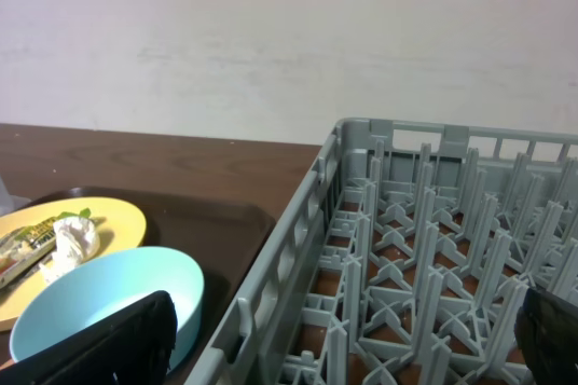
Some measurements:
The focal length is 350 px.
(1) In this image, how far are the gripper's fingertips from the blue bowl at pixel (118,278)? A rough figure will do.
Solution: 27 cm
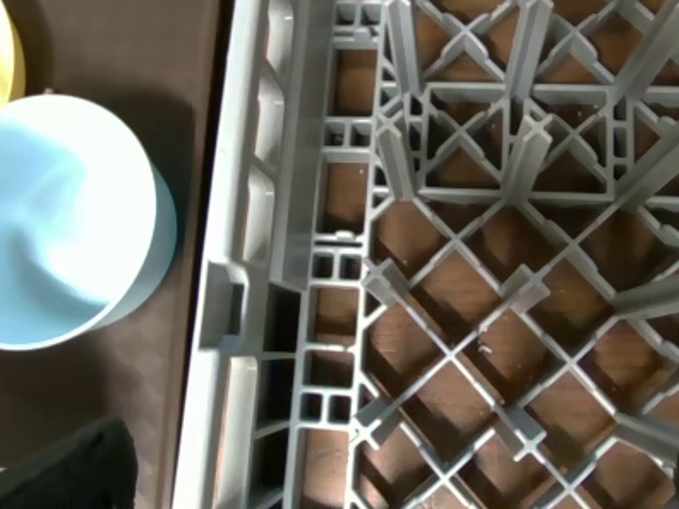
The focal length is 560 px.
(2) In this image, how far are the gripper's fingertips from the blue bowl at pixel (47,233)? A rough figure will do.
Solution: 28 cm
